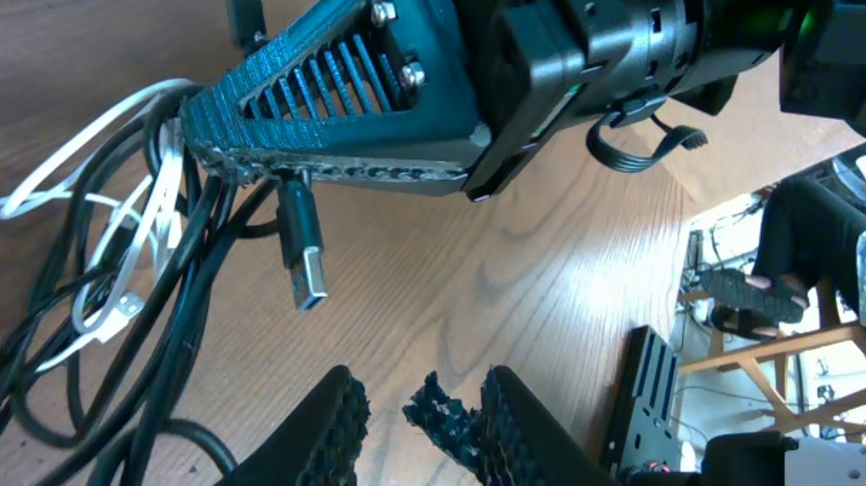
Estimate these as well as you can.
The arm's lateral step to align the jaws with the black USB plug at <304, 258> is 0.030 meters to the left.
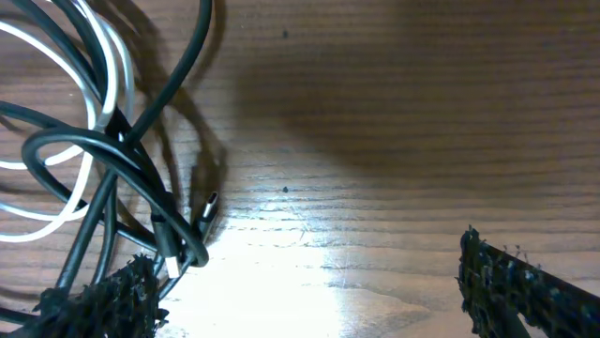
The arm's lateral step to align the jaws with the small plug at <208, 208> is 0.038 meters to the left.
